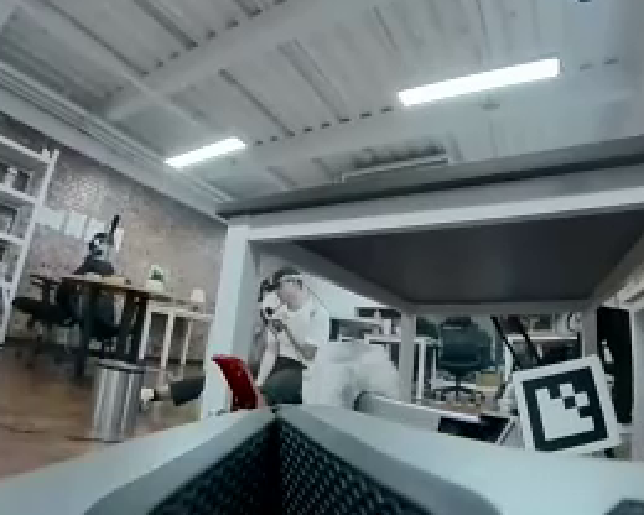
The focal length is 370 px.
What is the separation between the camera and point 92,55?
9.303 feet

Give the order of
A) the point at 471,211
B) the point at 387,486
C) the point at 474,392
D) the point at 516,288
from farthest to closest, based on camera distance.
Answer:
1. the point at 474,392
2. the point at 516,288
3. the point at 471,211
4. the point at 387,486

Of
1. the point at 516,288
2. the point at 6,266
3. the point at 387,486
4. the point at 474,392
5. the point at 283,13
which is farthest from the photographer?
the point at 474,392

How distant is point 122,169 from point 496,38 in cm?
442.6

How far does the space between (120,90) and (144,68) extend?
0.556 m

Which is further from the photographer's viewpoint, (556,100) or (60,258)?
(60,258)

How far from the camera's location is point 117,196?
4305 millimetres

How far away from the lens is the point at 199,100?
3785 mm

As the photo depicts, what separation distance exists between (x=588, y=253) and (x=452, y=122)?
10.573 ft

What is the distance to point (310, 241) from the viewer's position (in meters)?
0.843

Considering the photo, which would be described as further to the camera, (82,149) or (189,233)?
(189,233)

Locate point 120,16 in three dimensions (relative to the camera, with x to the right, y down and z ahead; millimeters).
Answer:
(-1718, -2083, 2540)

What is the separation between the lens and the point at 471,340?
4.880 metres

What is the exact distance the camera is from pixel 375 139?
391.7cm

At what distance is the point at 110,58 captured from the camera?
301.1 cm

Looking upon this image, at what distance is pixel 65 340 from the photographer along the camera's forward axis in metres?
3.604

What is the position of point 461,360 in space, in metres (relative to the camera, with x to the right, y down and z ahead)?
(1.871, 1.384, 4.868)

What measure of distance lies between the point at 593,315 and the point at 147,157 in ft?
15.466

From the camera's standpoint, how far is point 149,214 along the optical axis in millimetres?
4762

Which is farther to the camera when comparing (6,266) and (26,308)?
(6,266)

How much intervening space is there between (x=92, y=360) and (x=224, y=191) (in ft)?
10.495

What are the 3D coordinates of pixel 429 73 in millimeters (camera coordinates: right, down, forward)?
(1029, -1684, 3171)

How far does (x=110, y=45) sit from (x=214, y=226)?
3.344 meters
